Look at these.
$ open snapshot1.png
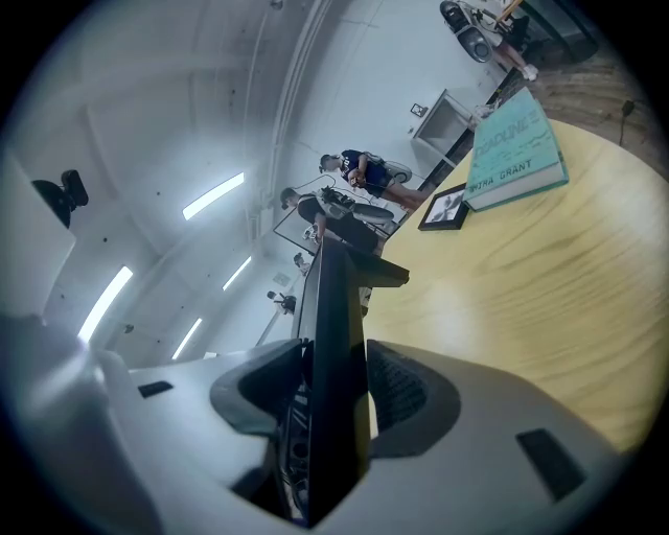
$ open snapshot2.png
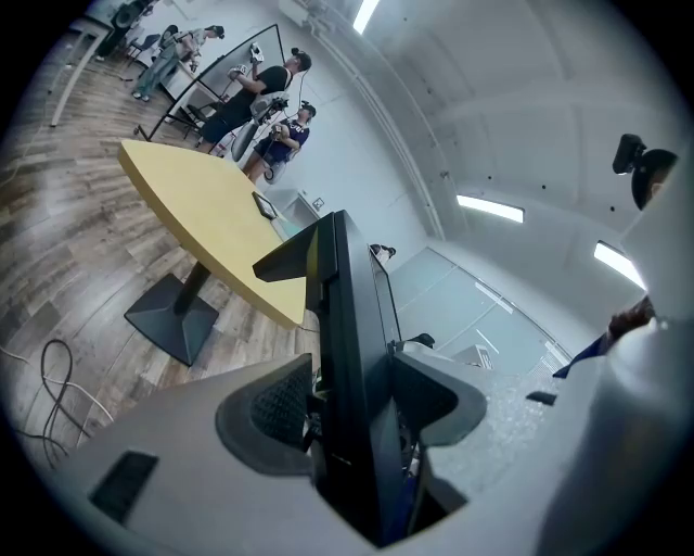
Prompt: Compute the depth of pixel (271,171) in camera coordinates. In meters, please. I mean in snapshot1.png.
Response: 2.82 meters

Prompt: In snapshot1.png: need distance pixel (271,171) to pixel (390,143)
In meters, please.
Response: 2.31 meters

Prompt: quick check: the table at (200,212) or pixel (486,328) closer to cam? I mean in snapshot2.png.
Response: the table at (200,212)

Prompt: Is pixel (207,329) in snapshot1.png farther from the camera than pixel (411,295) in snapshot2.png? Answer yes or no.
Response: yes

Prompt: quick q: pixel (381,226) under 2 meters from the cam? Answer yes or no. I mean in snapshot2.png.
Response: no

